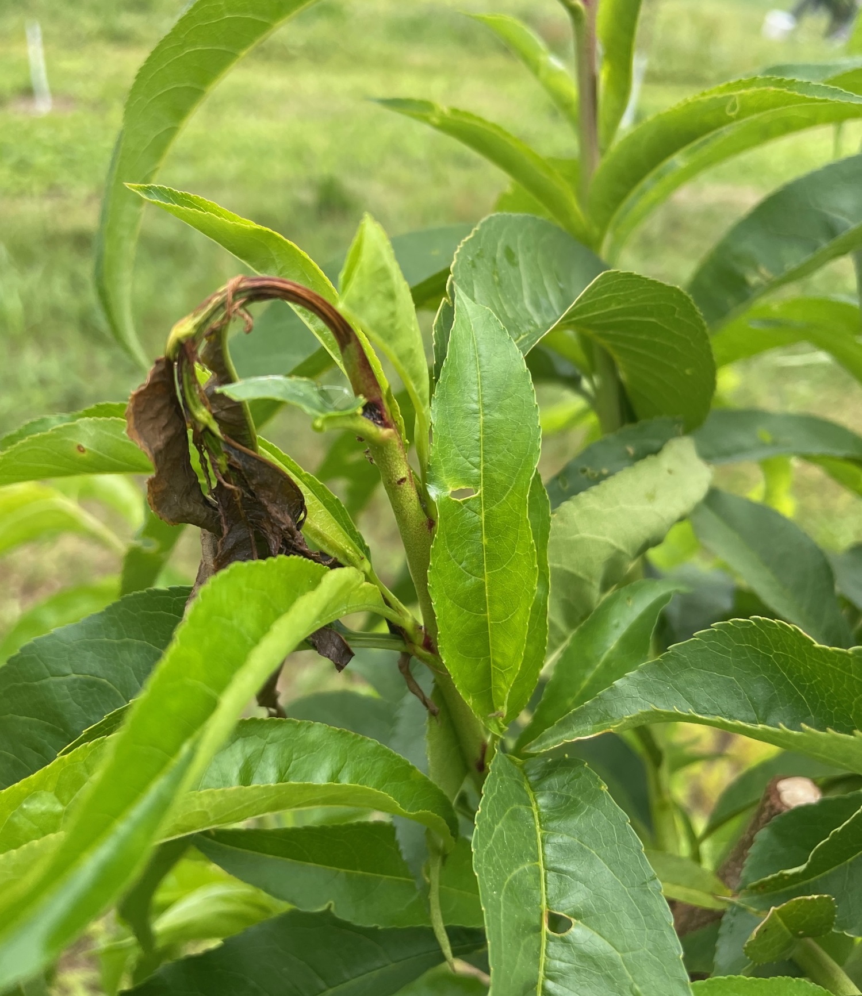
The Euclidean distance from the green leaf at (482, 509) to the green stem at (436, 899) measures 9.6 cm.
The maximum extent of the green leaf at (482, 509) is roughly 9.3 cm.
